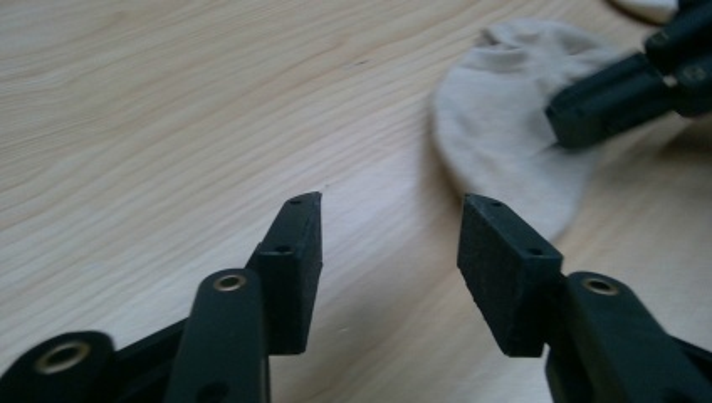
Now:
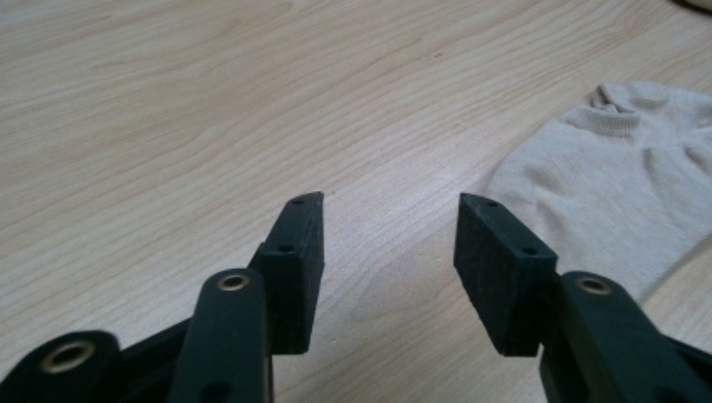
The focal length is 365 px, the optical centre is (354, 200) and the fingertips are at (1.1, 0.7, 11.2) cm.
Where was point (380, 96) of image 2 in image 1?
[291, 113]
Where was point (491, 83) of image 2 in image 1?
[418, 98]
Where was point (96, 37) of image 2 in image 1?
out of view
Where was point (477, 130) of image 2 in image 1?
[402, 155]
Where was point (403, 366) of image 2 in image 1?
out of view
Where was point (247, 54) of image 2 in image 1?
[130, 58]
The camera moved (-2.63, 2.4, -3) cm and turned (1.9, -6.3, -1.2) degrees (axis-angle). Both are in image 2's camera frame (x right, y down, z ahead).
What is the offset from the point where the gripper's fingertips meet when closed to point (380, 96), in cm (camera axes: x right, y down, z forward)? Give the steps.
In image 1: (291, 113)
Lens distortion: small
With the camera's turn undone = (291, 113) rotated by (-1.9, 6.3, 1.2) degrees = (334, 126)
Parallax in x = 334 - 380 = -46 px
Pixels from centre = 334 - 354 = -20 px
Depth = (focal length * move right - pixels from centre * move ahead) / parallax = (365 * (-2.63) - (-20) * (-3)) / (-46) = (-959.95 - 60) / (-46) = -1019.95 / (-46) = 22.2 cm
Right of the camera = (x - centre x) * depth / focal length = (380 - 354) * 22.2 / 365 = 1.6 cm
Down from the camera = (y - centre y) * depth / focal length = (96 - 200) * 22.2 / 365 = -6.3 cm
Offset = (right, down, depth) - fingertips = (1.6, -6.3, 22.2) - (1.1, 0.7, 11.2) = (0.5, -7.0, 11.0) cm
Would the fingertips close on that exact spot? no
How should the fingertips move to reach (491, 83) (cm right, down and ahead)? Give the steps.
In image 1: (418, 98)
Lens distortion: small
With the camera's turn undone = (418, 98) rotated by (-1.9, 6.3, 1.2) degrees = (462, 110)
Parallax in x = 462 - 491 = -29 px
Pixels from centre = 462 - 354 = 108 px
Depth = (focal length * move right - pixels from centre * move ahead) / parallax = (365 * (-2.63) - 108 * (-3)) / (-29) = (-959.95 - (-324)) / (-29) = -635.95 / (-29) = 21.9 cm
Right of the camera = (x - centre x) * depth / focal length = (491 - 354) * 21.9 / 365 = 8.2 cm
Down from the camera = (y - centre y) * depth / focal length = (83 - 200) * 21.9 / 365 = -7.0 cm
Offset = (right, down, depth) - fingertips = (8.2, -7.0, 21.9) - (1.1, 0.7, 11.2) = (7.1, -7.7, 10.7) cm
Would the fingertips close on that exact spot? no
